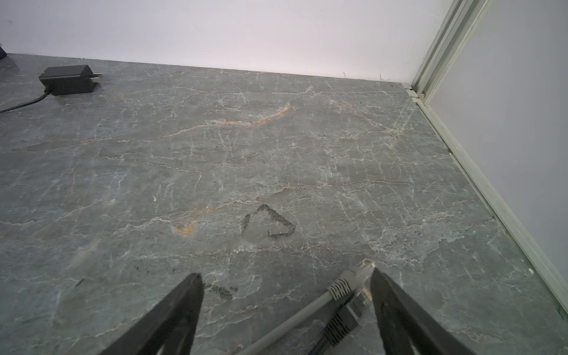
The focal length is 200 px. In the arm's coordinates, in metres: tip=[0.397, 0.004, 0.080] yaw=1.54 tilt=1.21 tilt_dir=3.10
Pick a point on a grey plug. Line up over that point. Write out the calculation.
Grey plug: at (353, 279)
Going straight down, the gripper lands at: (282, 313)
Gap right in the picture ≈ 0.053 m
Gap up in the picture ≈ 0.019 m
Picture right, in the arm's axes = (cos(yaw), sin(yaw)) = (cos(1.54), sin(1.54)) = (0.031, 1.000)
Picture up, in the arm's axes = (-sin(yaw), cos(yaw)) = (-1.000, 0.031)
Move = gap right × picture right + gap up × picture up = 0.053 × (0.031, 1.000) + 0.019 × (-1.000, 0.031) = (-0.017, 0.054) m
Target = tip + move = (0.397, 0.004) + (-0.017, 0.054) = (0.380, 0.058) m
Length of the move = √((-0.017)² + 0.054²) = 0.057 m
Lined up to begin with (within 0.02 m)? 0.057 ≥ 0.02, so no
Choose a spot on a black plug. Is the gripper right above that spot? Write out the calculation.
Black plug: at (347, 316)
Going straight down, the gripper lands at: (282, 313)
Gap right in the picture ≈ 0.044 m
Gap up in the picture ≈ -0.004 m
Picture right, in the arm's axes = (cos(yaw), sin(yaw)) = (cos(1.54), sin(1.54)) = (0.031, 1.000)
Picture up, in the arm's axes = (-sin(yaw), cos(yaw)) = (-1.000, 0.031)
Move = gap right × picture right + gap up × picture up = 0.044 × (0.031, 1.000) + (-0.004) × (-1.000, 0.031) = (0.005, 0.044) m
Target = tip + move = (0.397, 0.004) + (0.005, 0.044) = (0.402, 0.048) m
Length of the move = √(0.005² + 0.044²) = 0.044 m
Lined up (within 0.02 m)? 0.044 ≥ 0.02, so no
